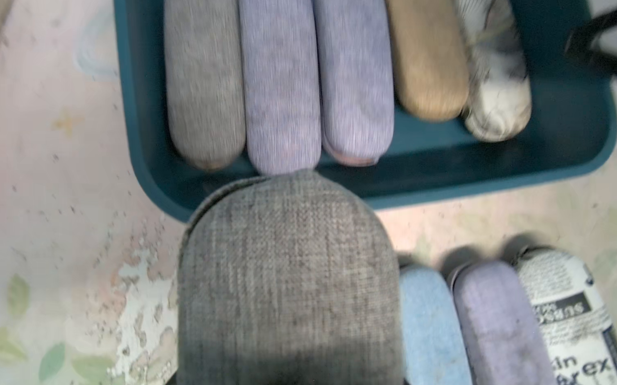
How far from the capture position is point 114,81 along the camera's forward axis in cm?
23.0

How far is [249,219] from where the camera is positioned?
6.5 cm

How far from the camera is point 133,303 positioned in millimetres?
202

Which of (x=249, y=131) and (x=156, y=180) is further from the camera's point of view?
(x=249, y=131)

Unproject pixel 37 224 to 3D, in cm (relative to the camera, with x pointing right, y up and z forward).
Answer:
(-21.4, -2.3, 19.9)

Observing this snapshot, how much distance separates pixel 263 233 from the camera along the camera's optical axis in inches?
2.52

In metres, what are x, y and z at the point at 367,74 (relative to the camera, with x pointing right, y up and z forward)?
(0.045, 0.086, 0.227)

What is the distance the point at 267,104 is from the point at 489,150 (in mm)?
219

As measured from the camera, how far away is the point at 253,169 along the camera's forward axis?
235 millimetres

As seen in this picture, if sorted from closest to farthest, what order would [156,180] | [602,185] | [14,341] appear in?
[156,180], [14,341], [602,185]

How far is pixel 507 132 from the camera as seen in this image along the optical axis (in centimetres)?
26.1

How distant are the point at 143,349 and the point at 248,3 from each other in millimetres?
265

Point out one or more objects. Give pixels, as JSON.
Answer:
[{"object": "grey glasses case", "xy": [285, 308]}]

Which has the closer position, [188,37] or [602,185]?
[188,37]

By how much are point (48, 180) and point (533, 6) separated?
438 mm

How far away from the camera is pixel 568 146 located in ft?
0.782

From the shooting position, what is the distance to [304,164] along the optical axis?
0.216m

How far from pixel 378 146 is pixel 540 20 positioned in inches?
7.28
